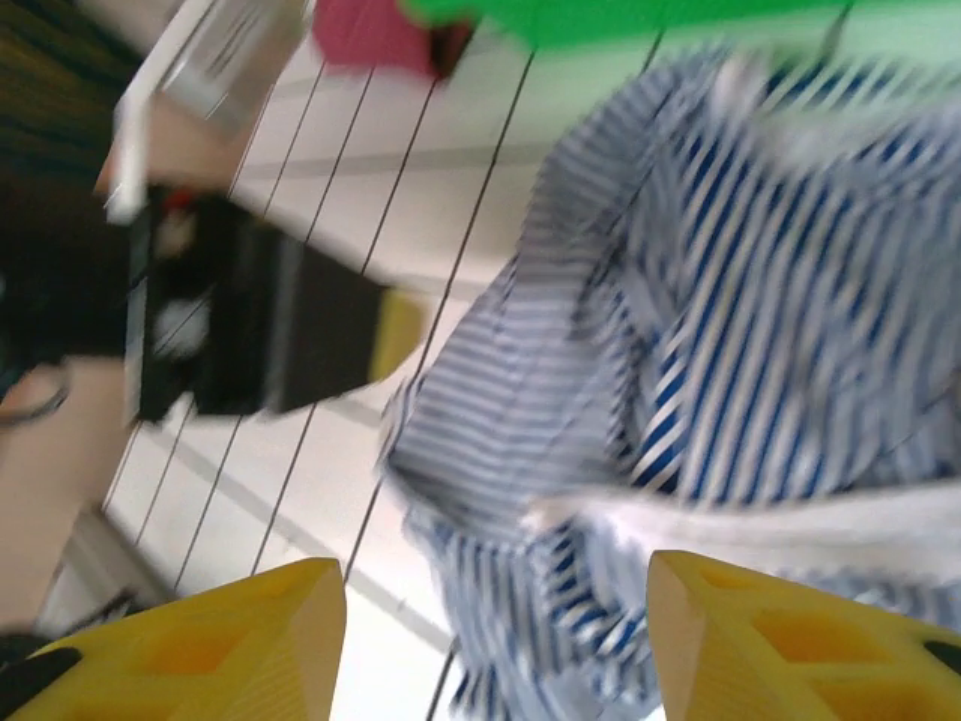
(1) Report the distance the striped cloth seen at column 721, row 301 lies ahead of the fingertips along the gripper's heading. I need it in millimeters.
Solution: 181
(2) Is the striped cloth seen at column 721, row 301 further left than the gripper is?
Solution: no
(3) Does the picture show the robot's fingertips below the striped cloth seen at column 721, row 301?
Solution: yes
